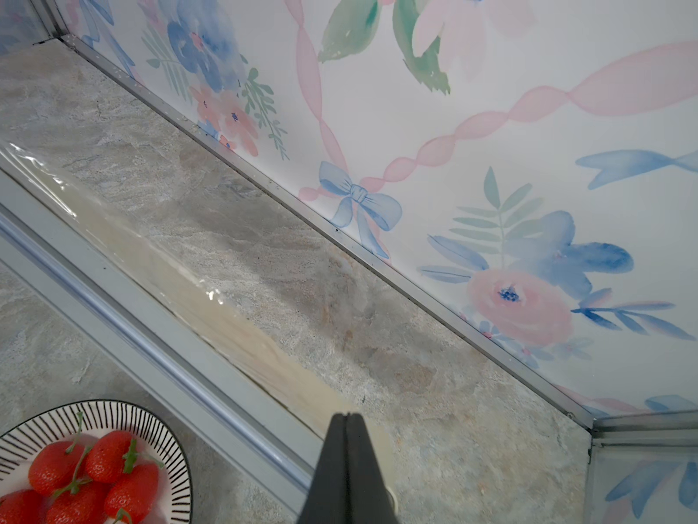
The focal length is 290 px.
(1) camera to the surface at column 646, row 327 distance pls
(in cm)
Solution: 32.7 centimetres
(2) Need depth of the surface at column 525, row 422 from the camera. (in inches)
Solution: 16.4 inches
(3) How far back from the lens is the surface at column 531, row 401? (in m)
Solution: 0.433 metres
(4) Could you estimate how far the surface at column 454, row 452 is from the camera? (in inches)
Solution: 14.9 inches
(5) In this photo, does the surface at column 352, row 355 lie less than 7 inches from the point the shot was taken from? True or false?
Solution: false
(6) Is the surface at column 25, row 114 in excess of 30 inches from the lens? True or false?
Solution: false
